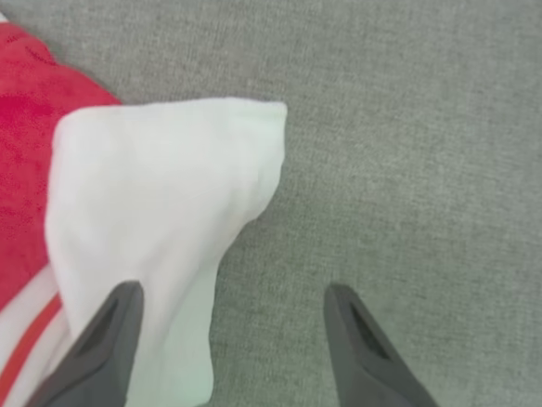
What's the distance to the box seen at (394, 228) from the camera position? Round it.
can't see any box

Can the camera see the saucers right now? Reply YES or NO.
NO

